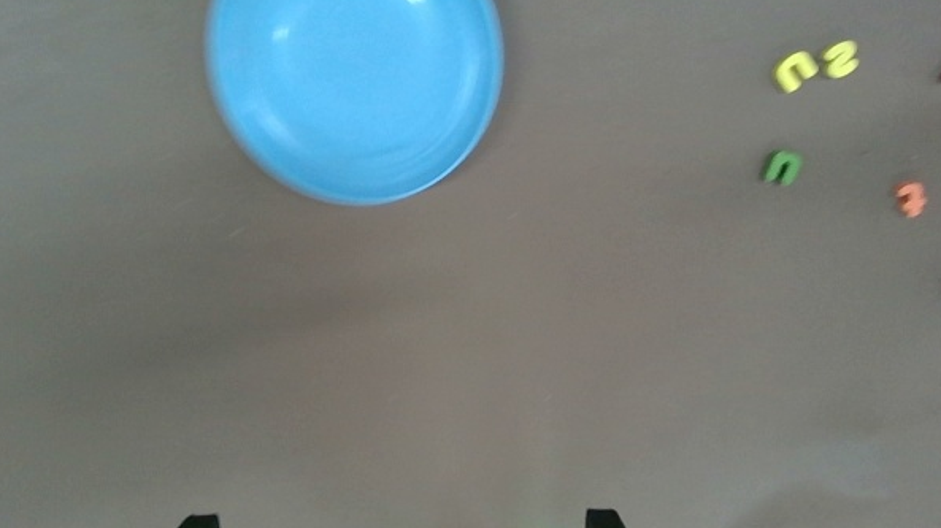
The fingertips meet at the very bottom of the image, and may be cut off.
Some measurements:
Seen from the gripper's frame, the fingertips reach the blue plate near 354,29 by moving 0.054 meters to the left, 0.223 meters up and 0.282 meters forward.
